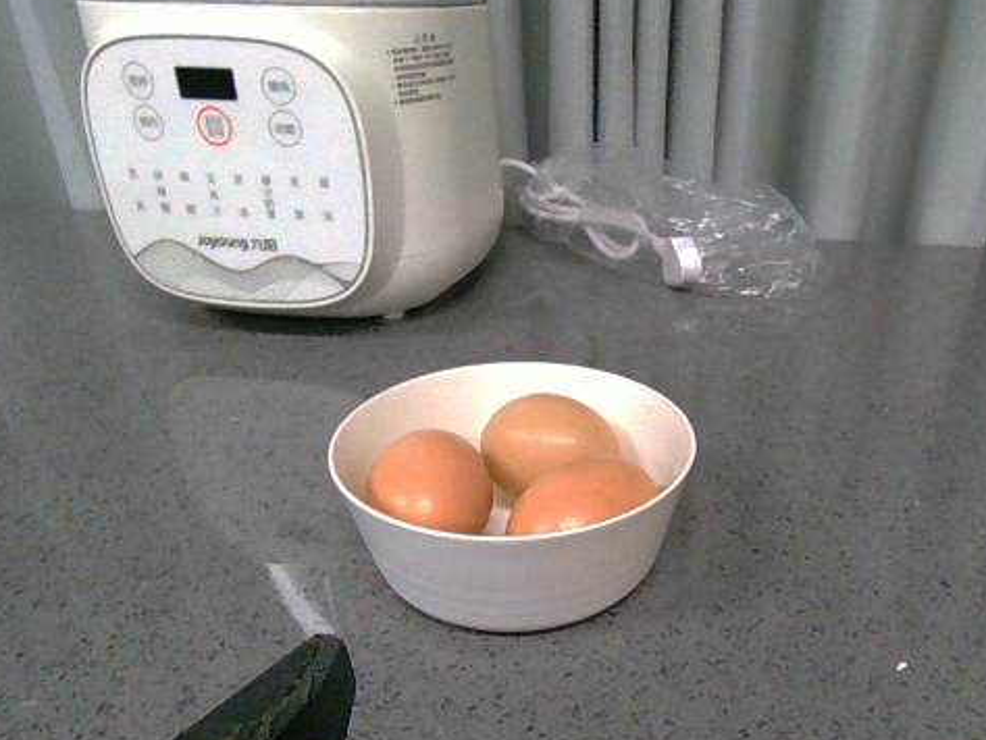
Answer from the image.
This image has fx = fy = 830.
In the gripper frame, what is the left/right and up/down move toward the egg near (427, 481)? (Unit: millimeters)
65 to the left and 62 down

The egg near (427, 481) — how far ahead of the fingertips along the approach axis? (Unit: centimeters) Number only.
14.8

